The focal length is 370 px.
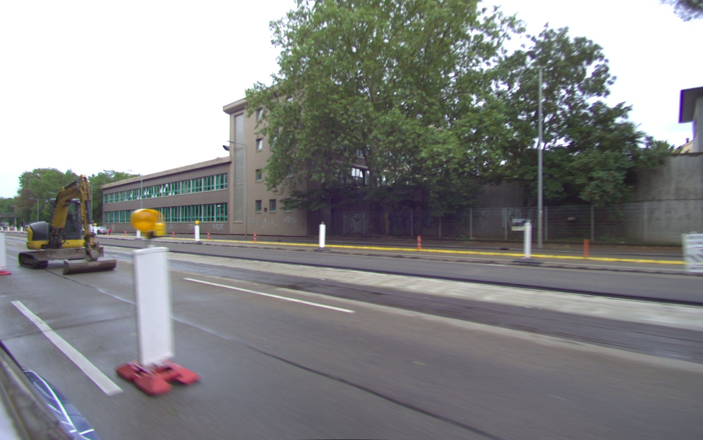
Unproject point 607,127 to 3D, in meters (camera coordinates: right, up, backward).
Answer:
(16.89, 5.74, -23.63)

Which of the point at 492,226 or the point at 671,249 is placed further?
the point at 492,226

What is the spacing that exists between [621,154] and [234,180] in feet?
134

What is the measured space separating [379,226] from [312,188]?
30.3 feet

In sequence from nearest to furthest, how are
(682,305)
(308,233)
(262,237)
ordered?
(682,305) → (308,233) → (262,237)

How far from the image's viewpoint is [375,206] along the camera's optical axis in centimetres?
3366

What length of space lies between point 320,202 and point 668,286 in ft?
95.7

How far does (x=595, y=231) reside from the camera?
80.6 feet

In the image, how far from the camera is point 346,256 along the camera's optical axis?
14488 millimetres

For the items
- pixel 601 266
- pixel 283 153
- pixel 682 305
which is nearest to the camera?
pixel 682 305

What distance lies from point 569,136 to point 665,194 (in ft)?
19.3

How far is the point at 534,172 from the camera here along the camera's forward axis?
2366 centimetres

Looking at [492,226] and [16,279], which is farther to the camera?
[492,226]

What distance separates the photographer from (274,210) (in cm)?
4436

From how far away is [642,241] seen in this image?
2161 cm

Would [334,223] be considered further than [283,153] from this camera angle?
Yes

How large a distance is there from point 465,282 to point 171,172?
199 ft

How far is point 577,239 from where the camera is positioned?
78.3ft

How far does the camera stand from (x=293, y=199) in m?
39.9

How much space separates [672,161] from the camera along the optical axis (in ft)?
66.8

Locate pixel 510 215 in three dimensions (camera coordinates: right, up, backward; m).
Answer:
(11.22, 0.24, -24.99)

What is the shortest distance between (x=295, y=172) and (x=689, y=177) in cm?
2714

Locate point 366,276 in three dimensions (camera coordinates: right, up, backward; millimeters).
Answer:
(579, -1560, -10219)
